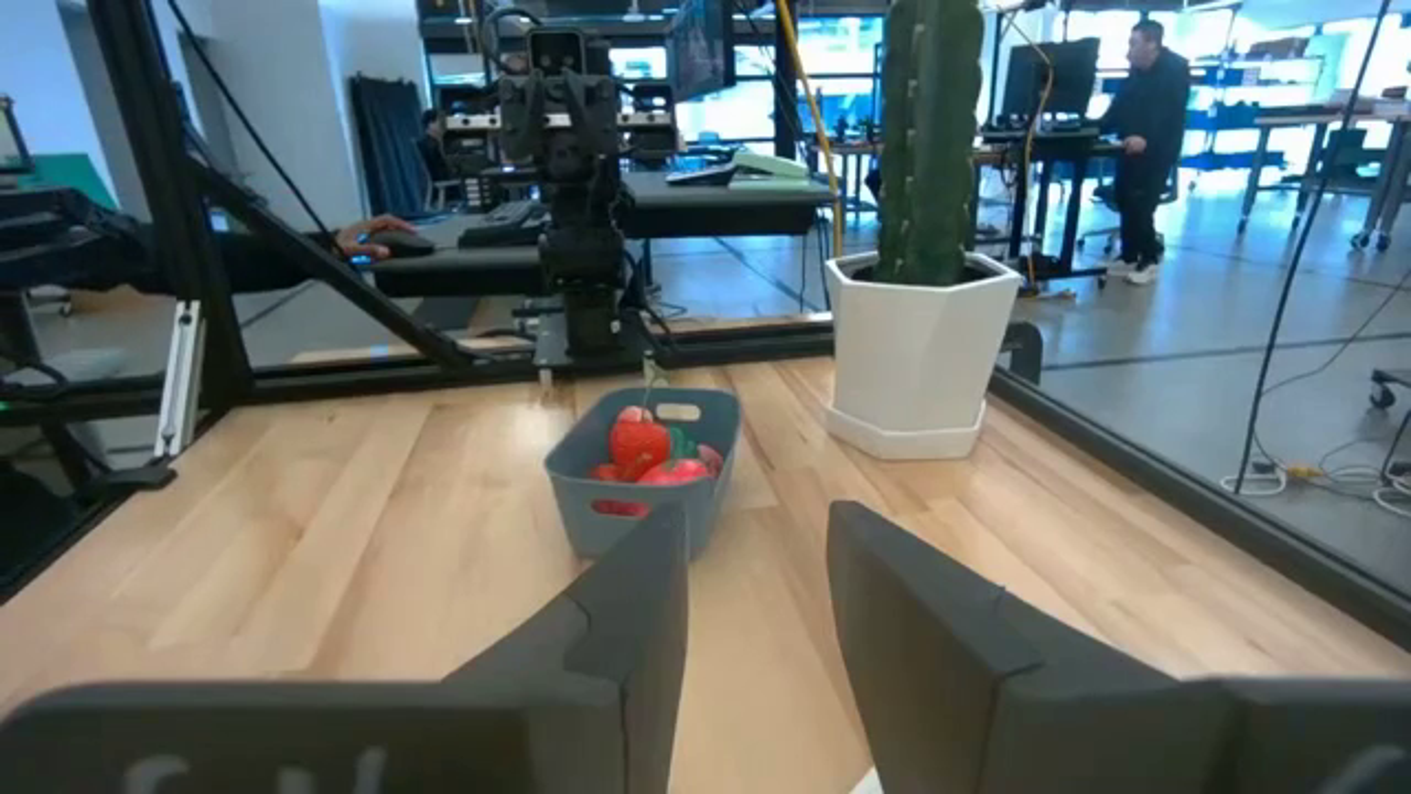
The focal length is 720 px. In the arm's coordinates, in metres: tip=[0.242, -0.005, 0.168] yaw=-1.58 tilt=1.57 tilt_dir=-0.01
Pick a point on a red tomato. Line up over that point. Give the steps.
Red tomato: pixel (673, 473)
Where the gripper would land: below the image
Error right in the image ~ -0.034 m
Error up in the image ~ 0.295 m
Image right, in the arm's axes = (cos(yaw), sin(yaw)) = (cos(-1.58), sin(-1.58)) = (-0.009, -1.000)
Image up, in the arm's axes = (-sin(yaw), cos(yaw)) = (1.000, -0.009)
Move = error right * image right + error up * image up = -0.034 * (-0.009, -1.000) + 0.295 * (1.000, -0.009) = (0.295, 0.031) m
Target = tip + move = (0.242, -0.005) + (0.295, 0.031) = (0.537, 0.026) m
Length of the move = sqrt(0.295**2 + 0.031**2) = 0.297 m
Lined up to begin with (within 0.02 m)? 0.297 >= 0.02, so no
